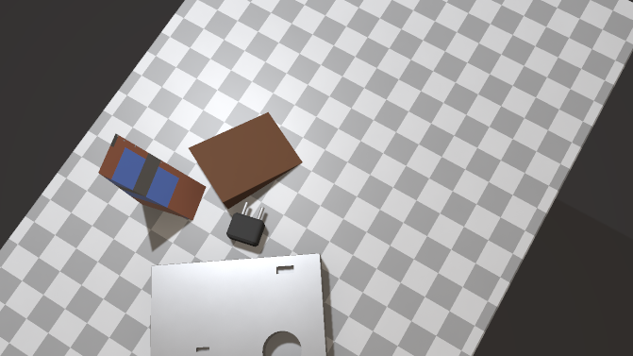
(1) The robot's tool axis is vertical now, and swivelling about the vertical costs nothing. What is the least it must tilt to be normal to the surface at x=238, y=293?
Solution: About 0°.
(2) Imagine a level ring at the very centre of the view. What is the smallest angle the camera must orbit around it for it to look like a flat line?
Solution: About 72°.
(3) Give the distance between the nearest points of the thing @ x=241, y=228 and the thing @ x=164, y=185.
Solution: About 4.7 cm.
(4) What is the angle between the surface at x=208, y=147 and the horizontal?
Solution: About 16°.
